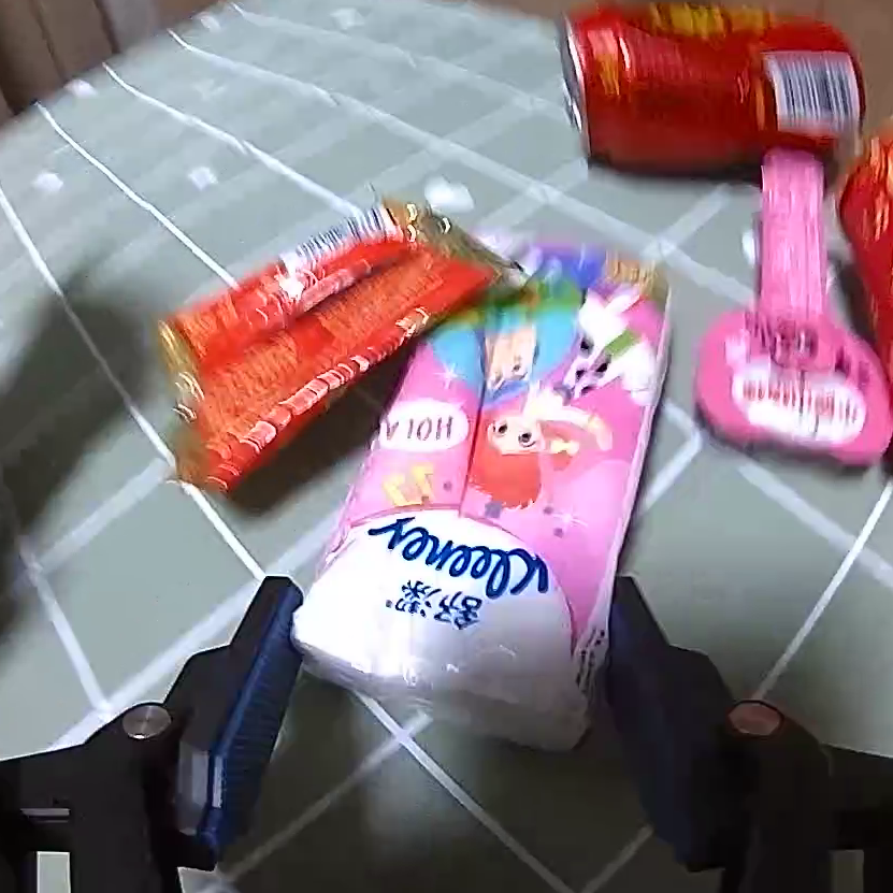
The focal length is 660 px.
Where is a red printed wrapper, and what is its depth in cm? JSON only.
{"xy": [244, 398], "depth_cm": 13.6}
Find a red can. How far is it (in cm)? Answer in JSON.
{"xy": [674, 87], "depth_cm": 17.9}
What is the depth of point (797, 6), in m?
0.205
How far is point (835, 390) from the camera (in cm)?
13.5
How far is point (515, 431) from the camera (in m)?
0.127
